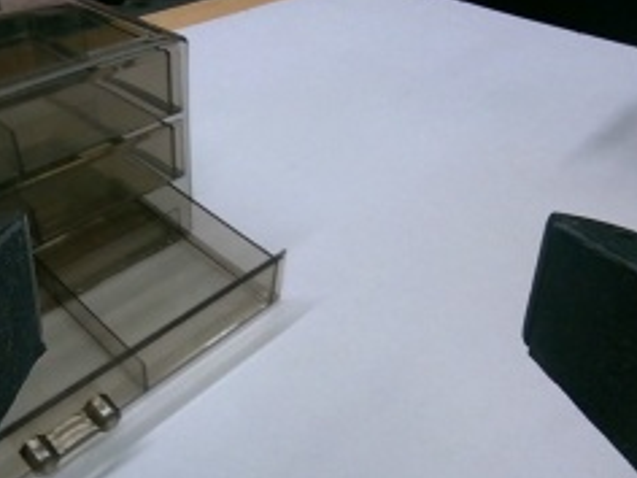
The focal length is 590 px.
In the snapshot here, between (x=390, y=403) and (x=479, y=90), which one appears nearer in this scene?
(x=390, y=403)

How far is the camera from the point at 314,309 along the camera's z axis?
0.277m

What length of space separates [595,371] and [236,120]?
358mm

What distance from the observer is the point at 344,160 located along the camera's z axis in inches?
15.29

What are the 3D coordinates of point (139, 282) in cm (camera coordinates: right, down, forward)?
(-8.7, 2.1, 27.5)

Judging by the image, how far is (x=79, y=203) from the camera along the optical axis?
238 millimetres

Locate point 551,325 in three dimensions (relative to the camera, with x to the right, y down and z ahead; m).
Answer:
(0.036, 0.014, 0.097)

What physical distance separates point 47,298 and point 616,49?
558 mm

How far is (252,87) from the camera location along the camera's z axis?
462 mm

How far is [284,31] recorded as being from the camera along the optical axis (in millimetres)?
571

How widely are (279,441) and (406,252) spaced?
136mm

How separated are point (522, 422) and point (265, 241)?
14.9 cm

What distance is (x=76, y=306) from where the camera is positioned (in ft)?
0.816

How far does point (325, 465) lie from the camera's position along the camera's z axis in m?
0.214

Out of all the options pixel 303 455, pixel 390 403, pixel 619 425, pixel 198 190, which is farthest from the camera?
pixel 198 190

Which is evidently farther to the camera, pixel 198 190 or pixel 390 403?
pixel 198 190

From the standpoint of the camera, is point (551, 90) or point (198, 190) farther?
point (551, 90)

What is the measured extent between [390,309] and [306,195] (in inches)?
3.92

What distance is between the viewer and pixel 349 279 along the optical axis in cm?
29.7

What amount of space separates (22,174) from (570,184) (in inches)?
12.68

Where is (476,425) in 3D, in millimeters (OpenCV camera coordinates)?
(61, 74, 237)

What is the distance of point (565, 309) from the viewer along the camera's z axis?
94 mm

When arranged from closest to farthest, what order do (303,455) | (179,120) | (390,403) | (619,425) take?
1. (619,425)
2. (303,455)
3. (390,403)
4. (179,120)
